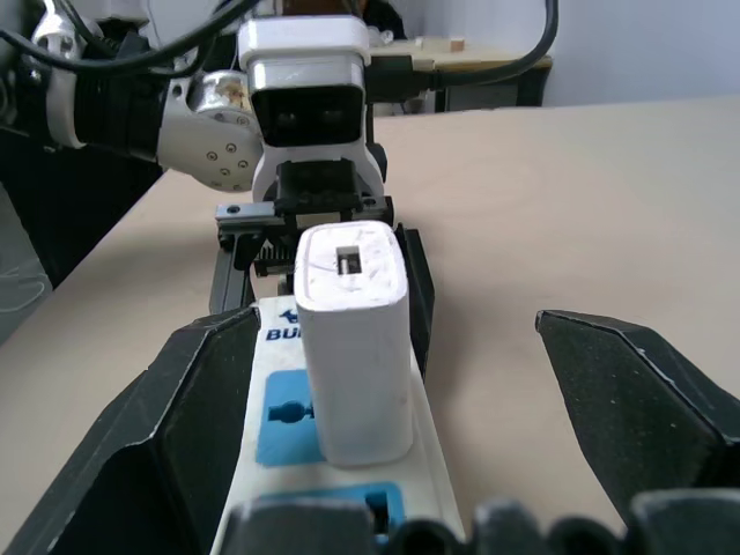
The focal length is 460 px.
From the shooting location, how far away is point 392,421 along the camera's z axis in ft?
0.364

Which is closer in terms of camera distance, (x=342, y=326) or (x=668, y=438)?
(x=668, y=438)

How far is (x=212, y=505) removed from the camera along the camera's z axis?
71 mm

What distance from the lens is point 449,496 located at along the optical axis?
0.364ft

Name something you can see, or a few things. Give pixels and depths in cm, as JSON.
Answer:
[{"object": "white charger", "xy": [353, 347], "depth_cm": 10.3}]

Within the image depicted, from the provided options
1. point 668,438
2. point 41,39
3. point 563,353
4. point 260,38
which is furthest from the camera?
point 41,39

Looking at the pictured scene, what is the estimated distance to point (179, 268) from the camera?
294mm

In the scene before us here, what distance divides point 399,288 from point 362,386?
26 mm

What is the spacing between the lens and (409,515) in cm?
10.4

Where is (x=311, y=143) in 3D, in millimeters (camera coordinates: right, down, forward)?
(-23, -59, 203)

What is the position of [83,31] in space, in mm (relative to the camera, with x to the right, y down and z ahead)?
(-146, -128, 236)

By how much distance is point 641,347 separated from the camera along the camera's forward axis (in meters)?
0.072

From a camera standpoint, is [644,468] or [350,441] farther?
[350,441]

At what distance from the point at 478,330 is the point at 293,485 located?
0.478 ft

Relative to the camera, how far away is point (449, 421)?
0.176 meters

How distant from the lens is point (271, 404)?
130 mm

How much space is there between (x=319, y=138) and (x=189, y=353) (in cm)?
14.8

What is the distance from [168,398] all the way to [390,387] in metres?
0.058
